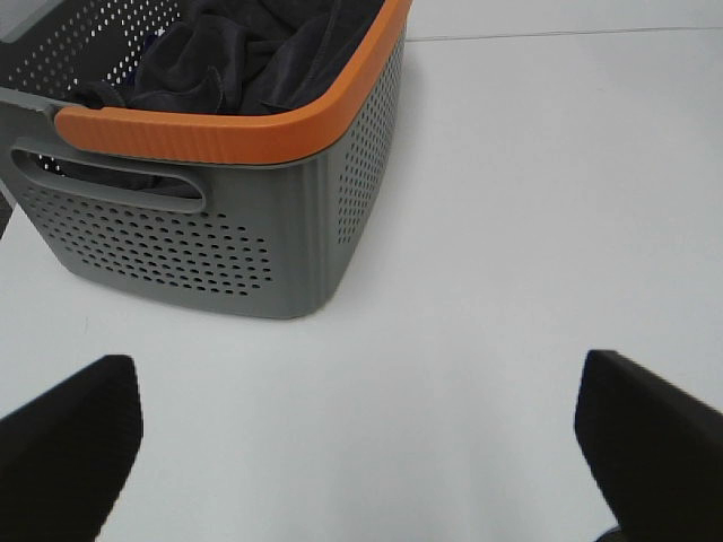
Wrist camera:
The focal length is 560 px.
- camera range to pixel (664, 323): 42.4 centimetres
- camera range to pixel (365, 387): 38.8 centimetres
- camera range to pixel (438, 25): 73.2 centimetres
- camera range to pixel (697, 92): 63.1 centimetres
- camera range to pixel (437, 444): 36.2 centimetres
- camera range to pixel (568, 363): 40.1 centimetres
